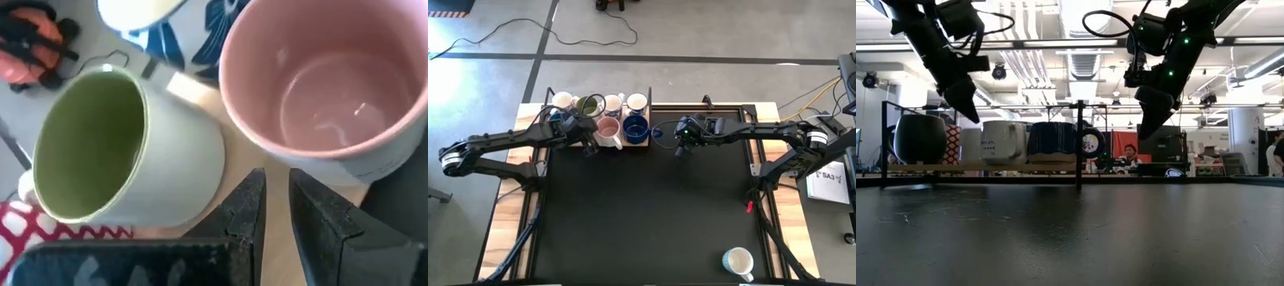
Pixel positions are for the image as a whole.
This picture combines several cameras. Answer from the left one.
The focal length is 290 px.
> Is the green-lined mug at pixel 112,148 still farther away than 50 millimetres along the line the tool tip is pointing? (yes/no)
Yes.
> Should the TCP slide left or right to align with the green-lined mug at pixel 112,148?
Left.
